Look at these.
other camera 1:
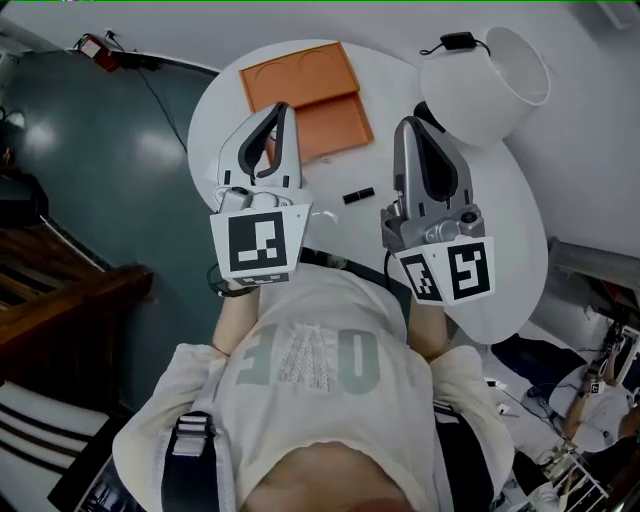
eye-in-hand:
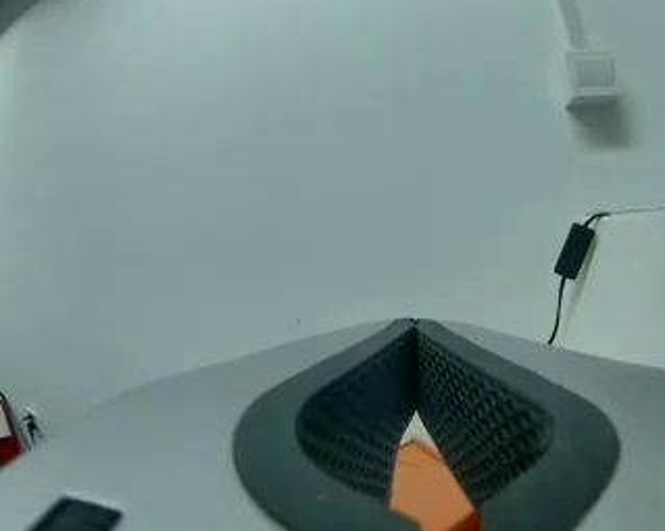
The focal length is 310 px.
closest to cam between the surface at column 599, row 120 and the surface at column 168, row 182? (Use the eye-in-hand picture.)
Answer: The surface at column 599, row 120.
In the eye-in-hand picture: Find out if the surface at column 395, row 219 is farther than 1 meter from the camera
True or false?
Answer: False.
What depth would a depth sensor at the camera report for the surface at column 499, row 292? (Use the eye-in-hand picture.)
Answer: 0.453 meters.
